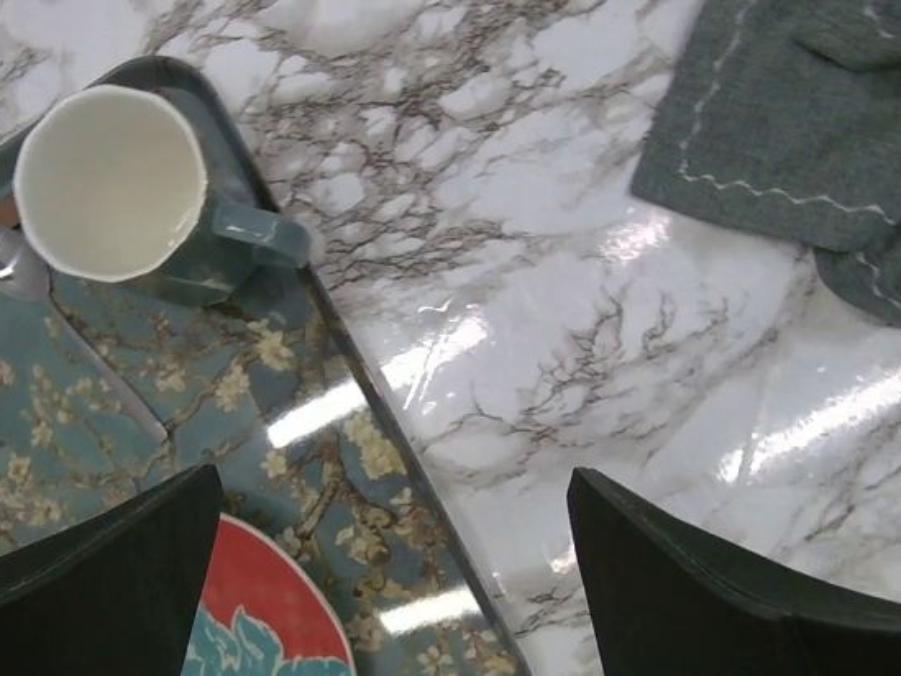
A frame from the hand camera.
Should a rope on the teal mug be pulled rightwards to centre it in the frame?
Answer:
yes
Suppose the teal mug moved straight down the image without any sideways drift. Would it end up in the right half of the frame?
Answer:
no
